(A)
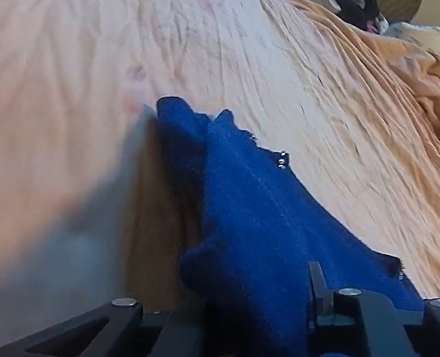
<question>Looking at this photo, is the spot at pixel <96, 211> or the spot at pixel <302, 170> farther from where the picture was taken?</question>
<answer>spot at pixel <302, 170></answer>
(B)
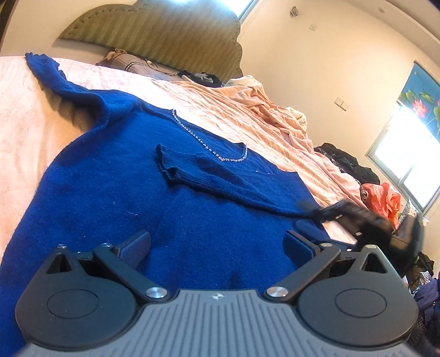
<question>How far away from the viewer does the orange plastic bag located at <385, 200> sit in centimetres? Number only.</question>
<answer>79.0</answer>
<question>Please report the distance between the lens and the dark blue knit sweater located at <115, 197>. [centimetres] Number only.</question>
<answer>15.0</answer>
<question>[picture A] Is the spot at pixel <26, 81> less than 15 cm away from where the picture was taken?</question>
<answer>no</answer>
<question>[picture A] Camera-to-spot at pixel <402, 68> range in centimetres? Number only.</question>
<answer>96.3</answer>
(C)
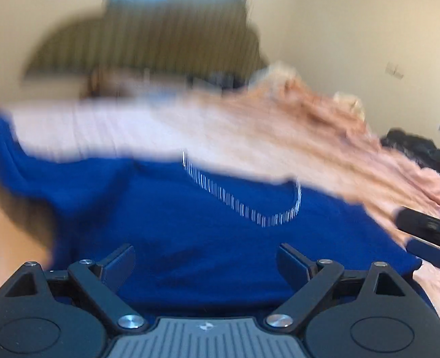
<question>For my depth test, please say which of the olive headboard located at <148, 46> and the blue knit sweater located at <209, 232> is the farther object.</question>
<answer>olive headboard</answer>
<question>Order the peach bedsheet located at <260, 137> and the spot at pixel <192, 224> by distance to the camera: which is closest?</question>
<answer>spot at pixel <192, 224></answer>
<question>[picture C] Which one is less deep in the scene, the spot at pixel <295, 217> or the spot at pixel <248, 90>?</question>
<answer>spot at pixel <295, 217></answer>
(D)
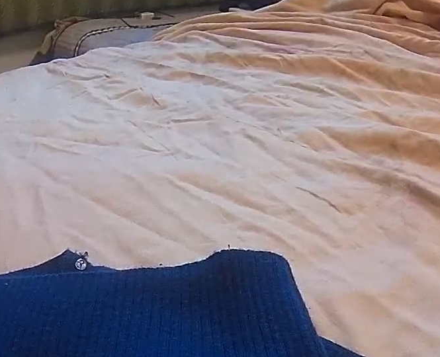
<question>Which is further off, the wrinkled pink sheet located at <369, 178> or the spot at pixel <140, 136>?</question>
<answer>spot at pixel <140, 136></answer>
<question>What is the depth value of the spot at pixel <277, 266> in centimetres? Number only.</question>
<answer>18.2</answer>
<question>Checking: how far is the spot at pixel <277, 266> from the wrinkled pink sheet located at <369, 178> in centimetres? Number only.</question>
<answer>13.5</answer>
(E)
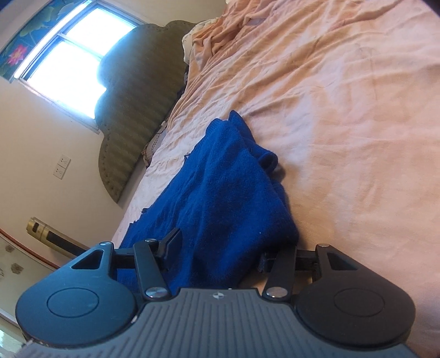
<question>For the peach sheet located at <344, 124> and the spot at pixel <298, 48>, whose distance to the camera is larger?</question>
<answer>spot at pixel <298, 48></answer>
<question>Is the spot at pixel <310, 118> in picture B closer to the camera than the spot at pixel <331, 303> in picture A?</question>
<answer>no</answer>
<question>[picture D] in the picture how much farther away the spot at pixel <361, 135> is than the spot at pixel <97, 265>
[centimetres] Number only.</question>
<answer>12.6</answer>
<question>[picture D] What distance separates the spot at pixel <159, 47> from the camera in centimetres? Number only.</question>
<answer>71.0</answer>
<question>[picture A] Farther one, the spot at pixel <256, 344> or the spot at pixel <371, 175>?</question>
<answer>spot at pixel <371, 175></answer>
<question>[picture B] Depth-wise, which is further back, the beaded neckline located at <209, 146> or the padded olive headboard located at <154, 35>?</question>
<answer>padded olive headboard</answer>
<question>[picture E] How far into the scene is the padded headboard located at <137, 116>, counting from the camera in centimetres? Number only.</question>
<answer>144.8</answer>
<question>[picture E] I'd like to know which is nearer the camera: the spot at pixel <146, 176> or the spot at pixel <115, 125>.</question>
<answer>spot at pixel <146, 176></answer>
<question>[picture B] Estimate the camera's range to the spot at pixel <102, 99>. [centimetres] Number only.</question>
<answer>18.7</answer>
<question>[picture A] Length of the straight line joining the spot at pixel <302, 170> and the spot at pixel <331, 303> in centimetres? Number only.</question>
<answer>30.2</answer>
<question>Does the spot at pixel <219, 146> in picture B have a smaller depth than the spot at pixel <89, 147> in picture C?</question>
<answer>no</answer>
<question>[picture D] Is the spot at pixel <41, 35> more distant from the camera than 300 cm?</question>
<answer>no</answer>
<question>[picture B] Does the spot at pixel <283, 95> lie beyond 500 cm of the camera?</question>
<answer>no</answer>
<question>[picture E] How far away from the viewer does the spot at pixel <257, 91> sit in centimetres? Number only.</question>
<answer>27.3</answer>
